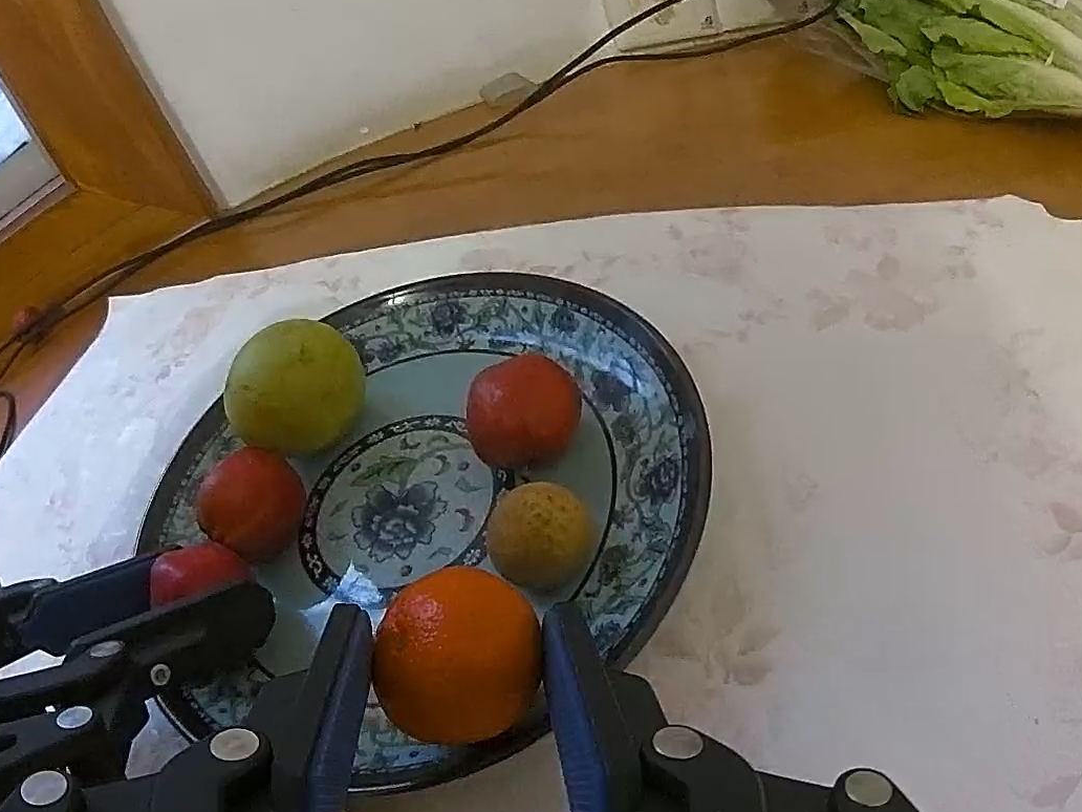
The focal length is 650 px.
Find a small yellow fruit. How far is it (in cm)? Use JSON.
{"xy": [538, 526], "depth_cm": 14.3}
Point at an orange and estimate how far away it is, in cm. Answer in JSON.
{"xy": [456, 658], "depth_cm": 11.3}
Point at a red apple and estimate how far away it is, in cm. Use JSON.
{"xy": [188, 573], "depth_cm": 15.6}
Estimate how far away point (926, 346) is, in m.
0.163
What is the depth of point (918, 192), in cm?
22.2
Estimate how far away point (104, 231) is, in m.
0.442
